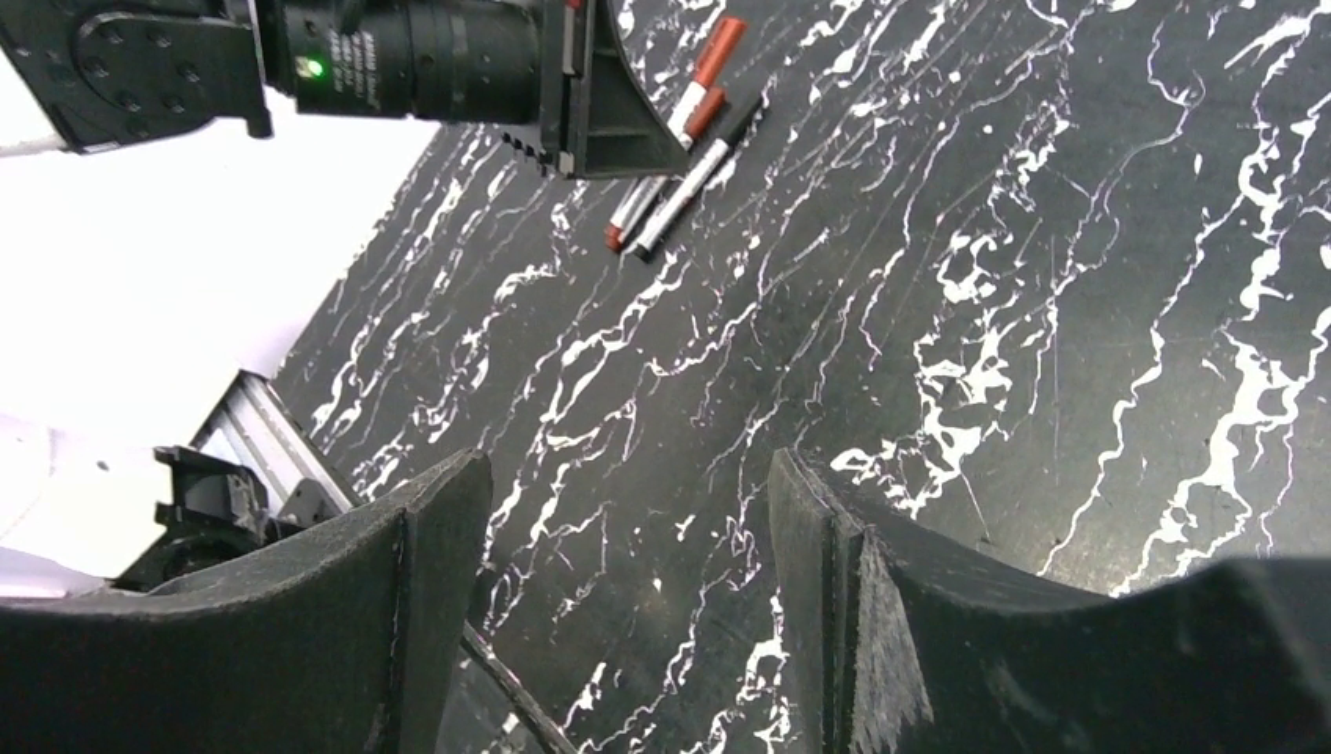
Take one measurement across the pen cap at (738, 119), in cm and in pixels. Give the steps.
Real size ~ 4.2 cm
Edges: (726, 141), (755, 92)
Size in pixels = sqrt((755 - 726)**2 + (141 - 92)**2) = 57 px
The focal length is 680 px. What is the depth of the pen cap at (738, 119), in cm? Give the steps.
Distance from the camera = focal length * real size / size in pixels = 680 * 4.2 / 57 = 50.1 cm
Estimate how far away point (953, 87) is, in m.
0.405
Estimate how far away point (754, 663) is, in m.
0.333
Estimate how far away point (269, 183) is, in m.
0.654
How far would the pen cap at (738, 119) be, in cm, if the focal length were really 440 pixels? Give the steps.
Distance from the camera = focal length * real size / size in pixels = 440 * 4.2 / 57 = 32.4 cm
